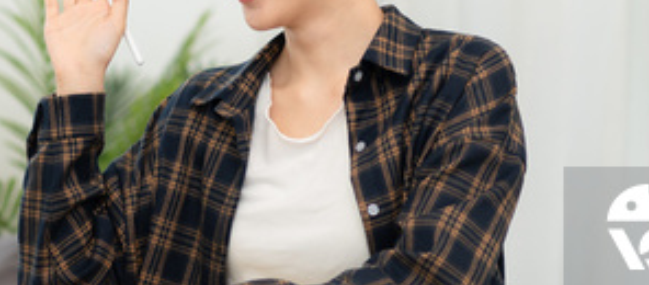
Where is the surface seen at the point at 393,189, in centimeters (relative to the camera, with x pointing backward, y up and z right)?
(-175, -5, 8)

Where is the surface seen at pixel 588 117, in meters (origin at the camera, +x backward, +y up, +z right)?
(-3.19, 0.05, 0.53)

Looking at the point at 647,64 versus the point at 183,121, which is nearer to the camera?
the point at 183,121

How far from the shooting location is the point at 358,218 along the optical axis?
178 centimetres

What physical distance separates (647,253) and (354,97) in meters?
1.57

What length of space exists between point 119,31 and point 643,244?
1784 mm

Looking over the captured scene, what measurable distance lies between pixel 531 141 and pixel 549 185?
0.09m

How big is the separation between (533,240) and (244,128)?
1466 mm

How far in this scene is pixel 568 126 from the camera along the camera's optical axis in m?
3.19

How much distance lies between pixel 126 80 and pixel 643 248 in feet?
3.71

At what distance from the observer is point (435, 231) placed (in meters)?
1.53

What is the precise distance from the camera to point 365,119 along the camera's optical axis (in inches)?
70.3

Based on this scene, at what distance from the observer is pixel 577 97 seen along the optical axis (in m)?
3.19

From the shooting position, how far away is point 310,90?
1880 mm

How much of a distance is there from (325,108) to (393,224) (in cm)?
18

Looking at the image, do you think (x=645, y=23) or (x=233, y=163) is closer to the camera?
(x=233, y=163)

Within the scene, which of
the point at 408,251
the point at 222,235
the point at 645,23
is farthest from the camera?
the point at 645,23

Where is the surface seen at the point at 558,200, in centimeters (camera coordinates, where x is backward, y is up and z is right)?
(-320, -12, 47)

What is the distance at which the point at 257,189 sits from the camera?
6.01 ft

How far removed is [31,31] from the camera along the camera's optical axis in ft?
10.8

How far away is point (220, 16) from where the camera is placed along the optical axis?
3.46 metres

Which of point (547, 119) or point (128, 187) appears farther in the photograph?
point (547, 119)

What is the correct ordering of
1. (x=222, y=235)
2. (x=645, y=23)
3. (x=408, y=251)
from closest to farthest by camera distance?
(x=408, y=251) < (x=222, y=235) < (x=645, y=23)
